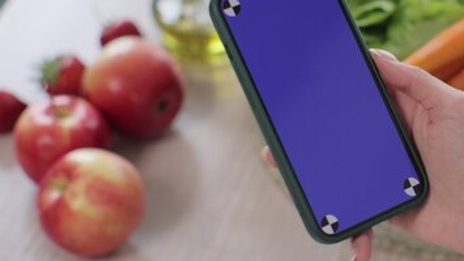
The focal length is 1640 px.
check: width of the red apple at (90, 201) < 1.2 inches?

no

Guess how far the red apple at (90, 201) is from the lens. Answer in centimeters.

The depth is 107.6 centimeters.

